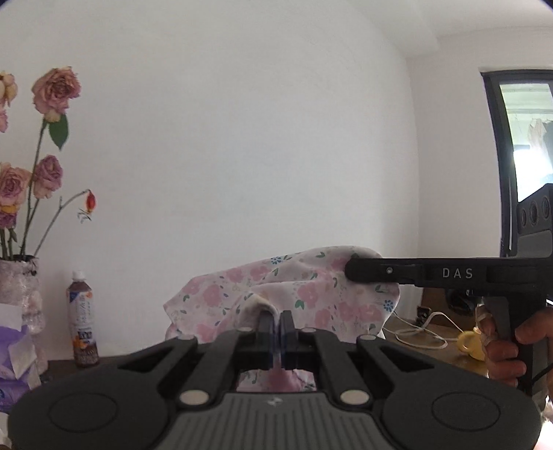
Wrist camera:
Q1. Out of pixel (313, 42) and pixel (421, 92), which is closer in?
A1. pixel (313, 42)

Q2. Next, the distance between pixel (421, 92) and pixel (490, 211). I need it in m. Leave out the unit.
A2. 0.994

Q3. If I'm looking through this camera, how far away is pixel (154, 241) (m)? Leave out the unit.
A3. 0.622

Q4. Guess how far pixel (104, 219) is from the lens. I need it in m. Leave out the unit.
A4. 0.540

Q5. Depth of pixel (320, 69) from the viewer (m)? Leave out the unit.
A5. 1.014

Q6. Which one's further back, pixel (490, 211) or pixel (302, 71)?
A6. pixel (490, 211)

Q7. What's the as-the-crow-flies distance from pixel (313, 42) to pixel (104, 219) (m)? Leave out the unit.
A7. 1.054

